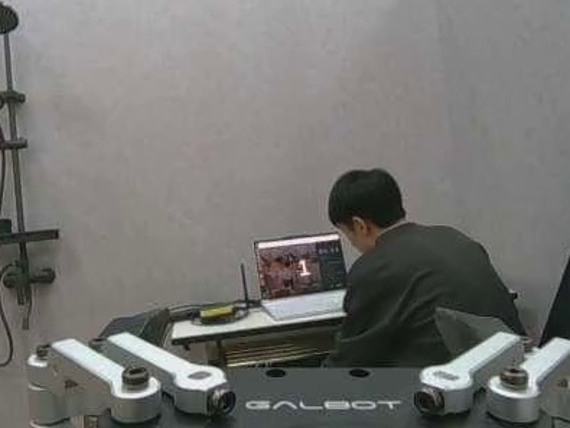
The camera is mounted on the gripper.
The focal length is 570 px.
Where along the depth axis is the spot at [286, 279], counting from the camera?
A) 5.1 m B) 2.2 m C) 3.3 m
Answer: B
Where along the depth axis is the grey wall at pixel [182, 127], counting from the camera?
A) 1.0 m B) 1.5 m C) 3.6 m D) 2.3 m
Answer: D
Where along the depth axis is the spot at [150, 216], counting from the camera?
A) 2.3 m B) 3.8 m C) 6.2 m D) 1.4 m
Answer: A
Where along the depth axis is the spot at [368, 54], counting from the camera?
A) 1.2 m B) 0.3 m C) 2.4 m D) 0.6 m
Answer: C
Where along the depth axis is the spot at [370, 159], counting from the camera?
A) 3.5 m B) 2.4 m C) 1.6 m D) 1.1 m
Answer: B
